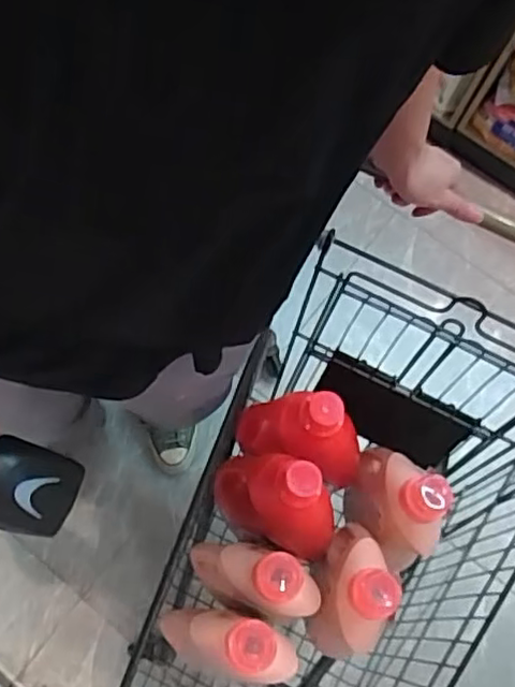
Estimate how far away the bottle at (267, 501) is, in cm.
93.6
